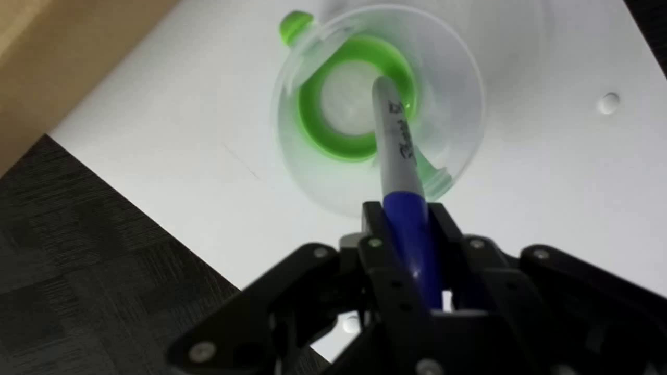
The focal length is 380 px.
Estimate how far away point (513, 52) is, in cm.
22.9
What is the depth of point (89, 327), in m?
0.930
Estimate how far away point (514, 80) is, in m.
0.234
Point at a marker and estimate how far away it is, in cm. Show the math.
Position in the image: (404, 202)
Edges: (383, 197), (422, 190)
Apparent size = sqrt((422 - 383)**2 + (197 - 190)**2) = 40 px
Real size ~ 1.8 cm
Depth = focal length * real size / apparent size = 380 * 1.8 / 40 = 17.1 cm
